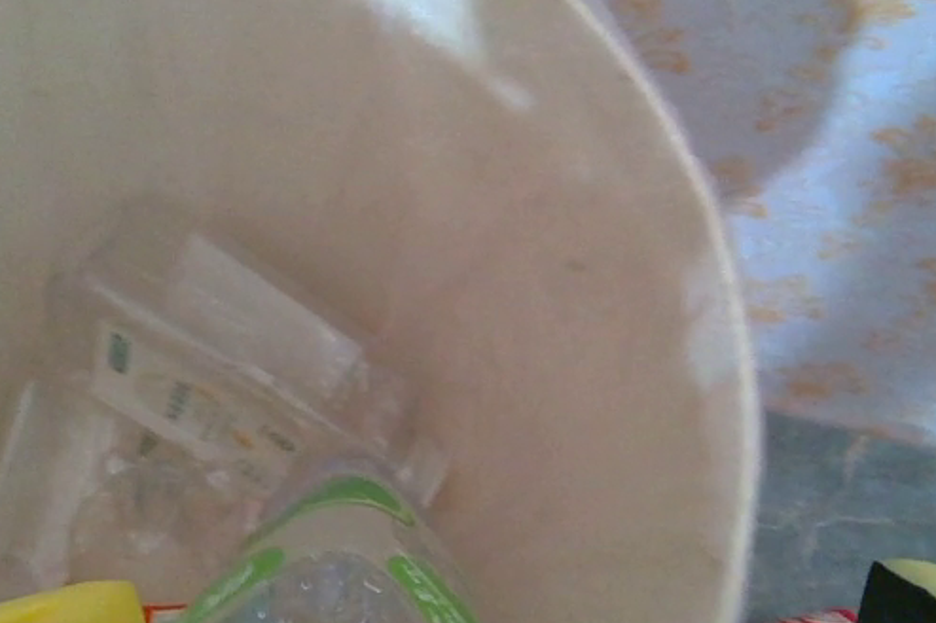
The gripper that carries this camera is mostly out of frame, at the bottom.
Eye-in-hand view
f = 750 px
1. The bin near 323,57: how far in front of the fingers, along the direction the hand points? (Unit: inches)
6.6 inches ahead.
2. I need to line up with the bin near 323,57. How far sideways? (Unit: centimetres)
Approximately 5.4 centimetres left.
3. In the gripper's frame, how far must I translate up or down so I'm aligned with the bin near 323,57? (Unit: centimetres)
The gripper should go 4.6 centimetres up.
